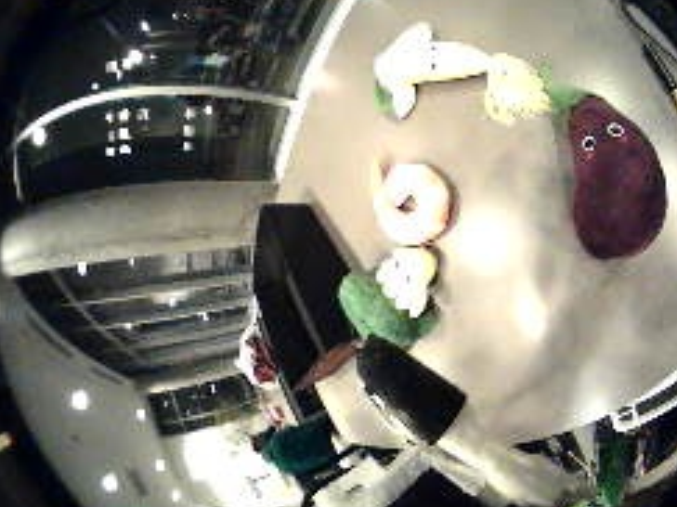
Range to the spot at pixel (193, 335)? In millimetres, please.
Approximately 4280 mm.

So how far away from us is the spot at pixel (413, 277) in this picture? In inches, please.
Depth: 10.4 in.

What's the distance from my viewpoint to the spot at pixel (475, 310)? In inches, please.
It's roughly 9.3 in from the lens.

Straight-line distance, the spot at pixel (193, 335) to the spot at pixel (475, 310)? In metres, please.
5.731 m

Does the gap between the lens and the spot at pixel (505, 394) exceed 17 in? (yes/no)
No

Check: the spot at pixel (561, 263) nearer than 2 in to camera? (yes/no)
No

